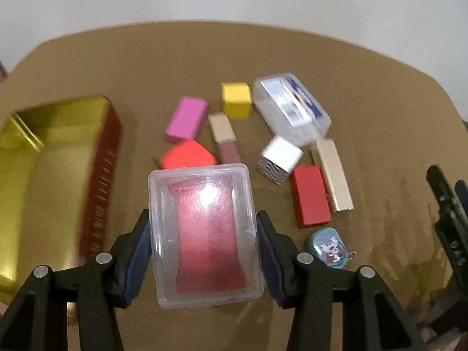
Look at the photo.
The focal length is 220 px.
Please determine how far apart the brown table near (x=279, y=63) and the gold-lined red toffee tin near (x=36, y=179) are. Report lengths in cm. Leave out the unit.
38.3
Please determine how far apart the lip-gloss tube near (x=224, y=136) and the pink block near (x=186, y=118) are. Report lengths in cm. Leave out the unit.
4.9
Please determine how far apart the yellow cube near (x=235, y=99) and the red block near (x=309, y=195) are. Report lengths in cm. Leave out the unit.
13.0
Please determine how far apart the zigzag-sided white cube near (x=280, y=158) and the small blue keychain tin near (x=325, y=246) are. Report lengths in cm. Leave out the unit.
9.3
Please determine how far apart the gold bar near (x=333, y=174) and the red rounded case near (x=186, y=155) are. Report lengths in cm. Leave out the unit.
15.3
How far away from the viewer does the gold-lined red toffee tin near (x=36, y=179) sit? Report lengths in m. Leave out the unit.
0.223
